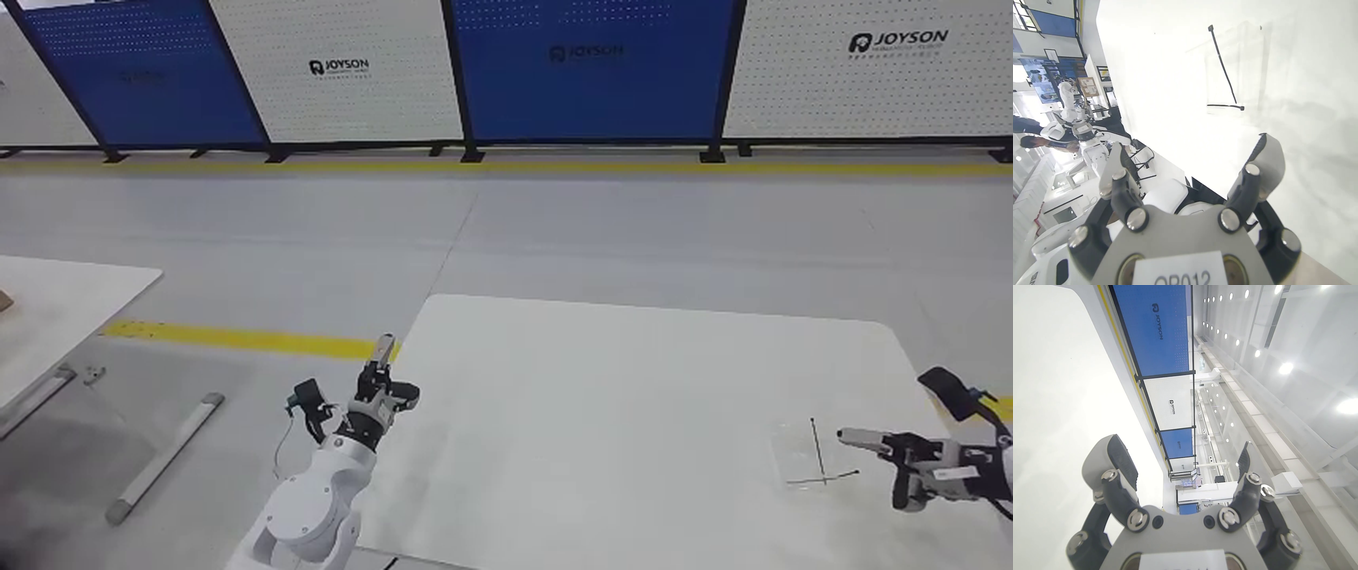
The distance of the surface at (1205, 179) from the surface at (1295, 201) is about 6.8 inches.
The distance from the camera to the surface at (1205, 179) comes out to 12.0 inches.
Along the optical axis, the surface at (1059, 10) is offset behind the surface at (1295, 201) by 107.3 inches.
The image puts the surface at (1273, 124) at a depth of 6.4 inches.
Between the surface at (1059, 10) and the surface at (1162, 15), the distance is 195.7 inches.
The surface at (1162, 15) sits 9.7 inches from the camera.
